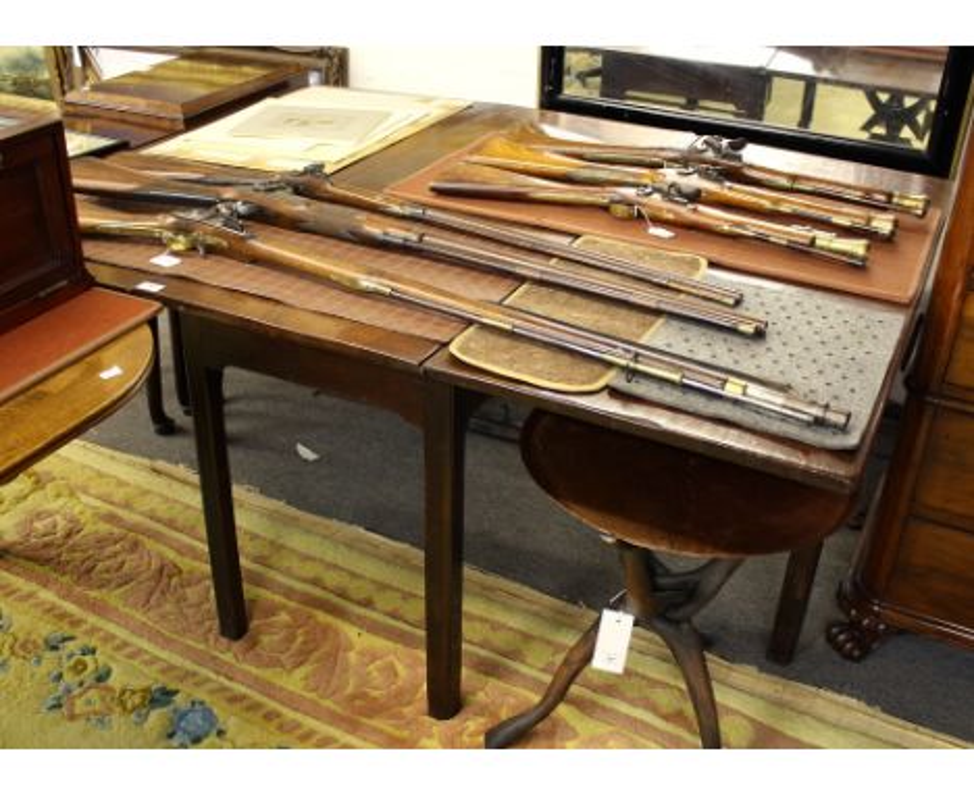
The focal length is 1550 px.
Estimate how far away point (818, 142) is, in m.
3.358
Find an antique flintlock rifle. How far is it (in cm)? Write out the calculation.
Pixel: (465, 309)
Edge pixels: (78, 202), (846, 415)
Span in the image = √((846 − 78)² + (415 − 202)²) = 797 px
Actual span ≈ 117.2 cm
Distance from the camera = focal length × actual span / span in the image = 1550 × 117.2 / 797 = 227.9 cm
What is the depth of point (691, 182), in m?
2.737
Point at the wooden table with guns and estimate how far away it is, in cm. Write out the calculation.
Pixel: (442, 388)
Edge pixels: (192, 394), (891, 381)
Span in the image = √((891 − 192)² + (394 − 381)²) = 699 px
Actual span ≈ 106.1 cm
Distance from the camera = focal length × actual span / span in the image = 1550 × 106.1 / 699 = 235.3 cm
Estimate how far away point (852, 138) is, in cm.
332.5
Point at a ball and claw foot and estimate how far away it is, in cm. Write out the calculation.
Pixel: (856, 635)
Edge pixels: (829, 644), (887, 627)
Span in the image = √((887 − 829)² + (644 − 627)²) = 60 px
Actual span ≈ 11.1 cm
Distance from the camera = focal length × actual span / span in the image = 1550 × 11.1 / 60 = 286.8 cm
